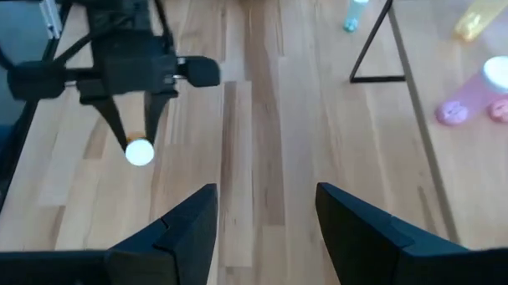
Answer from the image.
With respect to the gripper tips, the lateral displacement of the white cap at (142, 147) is one hundred thirteen millimetres left.
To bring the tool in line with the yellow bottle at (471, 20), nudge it right.
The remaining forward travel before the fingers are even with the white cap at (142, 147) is one hundred fifty-six millimetres.
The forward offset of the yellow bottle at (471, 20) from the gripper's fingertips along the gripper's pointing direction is one hundred eighty-six millimetres.
